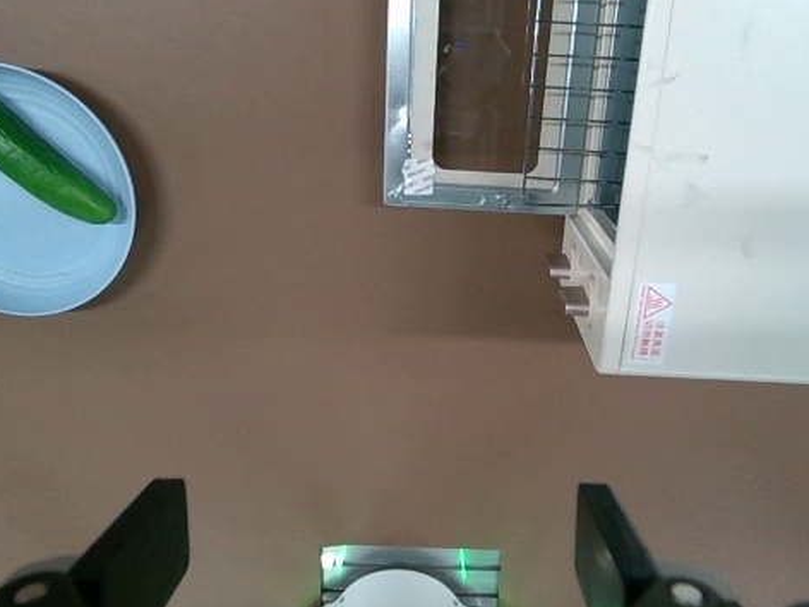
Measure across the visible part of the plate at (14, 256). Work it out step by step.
Real size ≈ 22.4 cm
Opposite edges: (7, 66), (7, 312)
Apparent size = 312 - 66 = 246 px
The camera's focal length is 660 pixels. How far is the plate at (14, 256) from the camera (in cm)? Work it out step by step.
Depth = focal length * real size / apparent size = 660 * 22.4 / 246 = 60.1 cm
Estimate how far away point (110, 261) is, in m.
0.594
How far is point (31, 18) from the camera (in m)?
0.544
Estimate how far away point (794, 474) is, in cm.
68.3
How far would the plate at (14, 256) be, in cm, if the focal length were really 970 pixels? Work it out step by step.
Depth = focal length * real size / apparent size = 970 * 22.4 / 246 = 88.3 cm
